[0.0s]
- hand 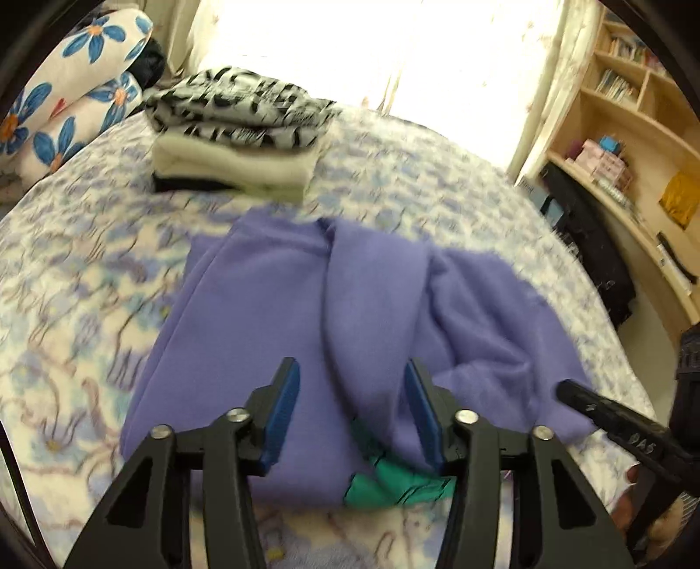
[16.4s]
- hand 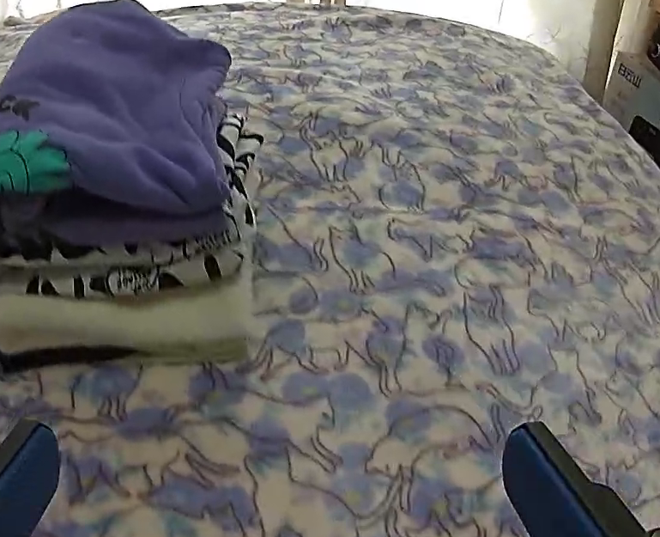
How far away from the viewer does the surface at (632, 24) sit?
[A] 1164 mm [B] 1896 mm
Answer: [A] 1164 mm
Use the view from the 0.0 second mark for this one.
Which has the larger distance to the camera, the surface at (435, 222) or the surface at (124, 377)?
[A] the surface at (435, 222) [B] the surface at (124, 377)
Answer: [A] the surface at (435, 222)
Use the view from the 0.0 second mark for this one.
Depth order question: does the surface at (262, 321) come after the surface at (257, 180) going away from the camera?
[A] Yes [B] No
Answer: [B] No
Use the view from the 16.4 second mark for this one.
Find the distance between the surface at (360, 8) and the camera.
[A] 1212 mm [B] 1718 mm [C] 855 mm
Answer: [A] 1212 mm
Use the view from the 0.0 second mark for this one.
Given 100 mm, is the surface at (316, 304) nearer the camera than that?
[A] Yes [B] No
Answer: [B] No
